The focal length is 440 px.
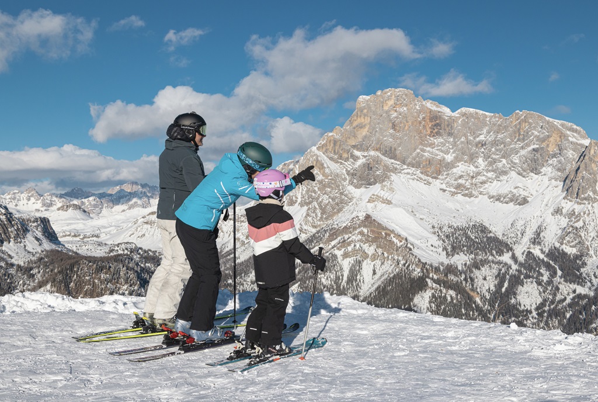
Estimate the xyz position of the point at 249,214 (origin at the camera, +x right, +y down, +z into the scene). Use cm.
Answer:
(-79, 22, 711)

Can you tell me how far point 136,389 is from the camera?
17.8 feet

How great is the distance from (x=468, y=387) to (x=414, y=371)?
0.98 meters

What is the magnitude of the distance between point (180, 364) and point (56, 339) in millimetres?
3012

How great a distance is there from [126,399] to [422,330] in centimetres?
695

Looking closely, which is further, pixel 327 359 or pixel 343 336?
pixel 343 336

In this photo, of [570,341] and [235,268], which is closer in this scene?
[570,341]

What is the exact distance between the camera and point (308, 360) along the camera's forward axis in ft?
23.4

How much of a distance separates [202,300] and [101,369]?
1.82 metres

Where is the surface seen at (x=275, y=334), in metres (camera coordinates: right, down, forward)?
(-0.37, 2.13, 7.09)

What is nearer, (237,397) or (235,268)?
(237,397)

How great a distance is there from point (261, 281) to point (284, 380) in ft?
5.60

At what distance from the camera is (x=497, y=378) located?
6102 millimetres

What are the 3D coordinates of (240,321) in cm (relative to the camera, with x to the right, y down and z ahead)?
(-141, 289, 1062)

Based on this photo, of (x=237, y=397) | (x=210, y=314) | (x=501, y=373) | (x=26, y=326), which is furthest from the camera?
(x=26, y=326)

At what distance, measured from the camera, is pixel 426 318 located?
39.1ft

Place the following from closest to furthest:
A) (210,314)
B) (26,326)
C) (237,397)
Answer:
1. (237,397)
2. (210,314)
3. (26,326)

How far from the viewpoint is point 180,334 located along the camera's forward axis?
25.2ft

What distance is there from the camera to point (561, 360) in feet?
23.6

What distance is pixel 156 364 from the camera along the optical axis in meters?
6.67

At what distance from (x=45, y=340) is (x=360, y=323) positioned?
6740 mm

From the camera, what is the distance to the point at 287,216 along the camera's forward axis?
7.12m

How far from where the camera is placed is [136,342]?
8180 mm
